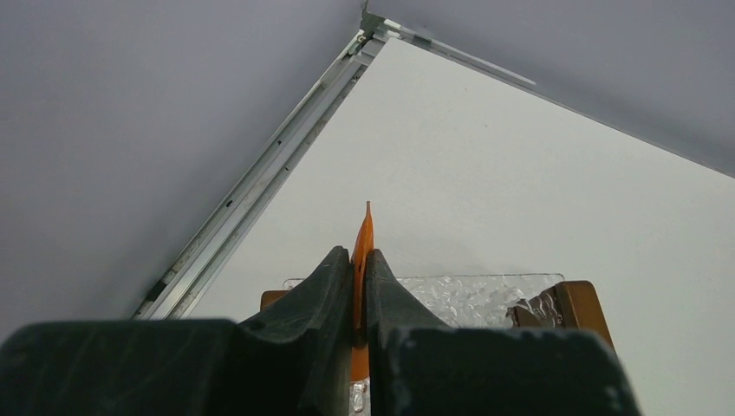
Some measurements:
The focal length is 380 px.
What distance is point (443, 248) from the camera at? 12.0 inches
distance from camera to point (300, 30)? 13.3 inches
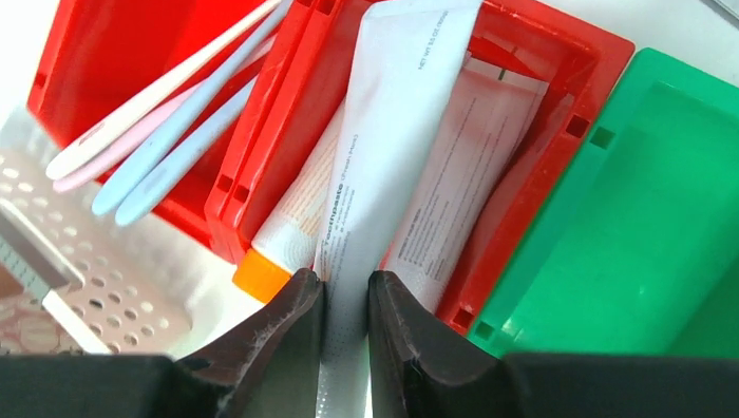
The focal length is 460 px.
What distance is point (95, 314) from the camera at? 9.6 inches
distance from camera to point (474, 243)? 8.4 inches
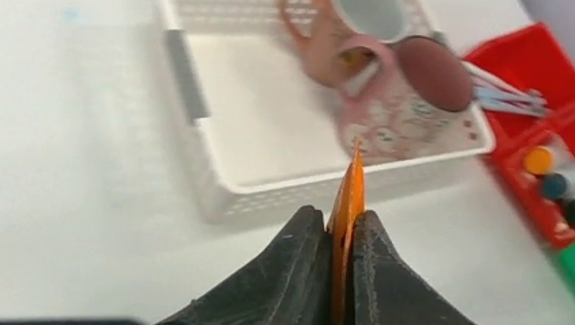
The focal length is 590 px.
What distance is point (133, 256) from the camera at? 18.2 inches
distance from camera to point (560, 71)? 28.4 inches
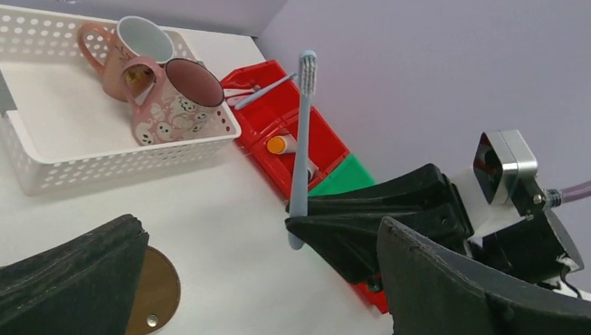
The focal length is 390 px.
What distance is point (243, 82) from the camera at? 28.6 inches
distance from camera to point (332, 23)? 34.6 inches
